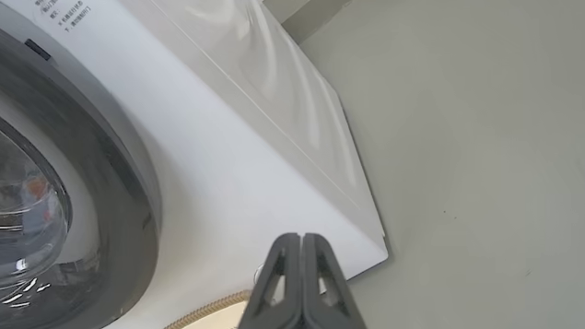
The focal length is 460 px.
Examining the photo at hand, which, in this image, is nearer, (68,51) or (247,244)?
(68,51)

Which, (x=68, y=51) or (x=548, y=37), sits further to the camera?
(x=548, y=37)

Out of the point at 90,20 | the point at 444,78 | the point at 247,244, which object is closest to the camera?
the point at 90,20

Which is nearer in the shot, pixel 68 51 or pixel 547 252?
pixel 68 51

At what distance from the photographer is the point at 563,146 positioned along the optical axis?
491 millimetres

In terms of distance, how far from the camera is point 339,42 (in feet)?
3.35

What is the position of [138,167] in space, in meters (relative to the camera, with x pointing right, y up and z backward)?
(-0.127, -0.003, -0.371)

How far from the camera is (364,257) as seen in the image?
0.53 metres

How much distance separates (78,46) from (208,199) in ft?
0.61

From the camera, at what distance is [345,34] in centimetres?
102.8

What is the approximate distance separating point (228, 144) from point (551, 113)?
38.1 cm

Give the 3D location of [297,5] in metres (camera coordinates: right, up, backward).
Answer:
(0.011, 0.380, -1.085)

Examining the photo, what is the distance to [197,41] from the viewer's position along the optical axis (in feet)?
1.31

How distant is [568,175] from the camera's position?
0.47 meters

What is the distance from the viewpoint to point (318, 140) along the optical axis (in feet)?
1.79

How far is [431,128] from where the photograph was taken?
649mm

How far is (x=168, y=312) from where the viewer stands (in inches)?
22.21

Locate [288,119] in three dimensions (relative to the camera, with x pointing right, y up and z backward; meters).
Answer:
(-0.004, 0.049, -0.498)

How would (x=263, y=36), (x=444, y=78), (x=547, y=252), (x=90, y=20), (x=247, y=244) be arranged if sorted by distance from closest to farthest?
(x=90, y=20)
(x=547, y=252)
(x=247, y=244)
(x=263, y=36)
(x=444, y=78)

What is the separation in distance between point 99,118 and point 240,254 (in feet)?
0.77

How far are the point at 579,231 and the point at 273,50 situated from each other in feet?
1.32

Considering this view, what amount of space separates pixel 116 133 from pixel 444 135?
1.439 ft

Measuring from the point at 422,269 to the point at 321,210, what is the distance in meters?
0.14
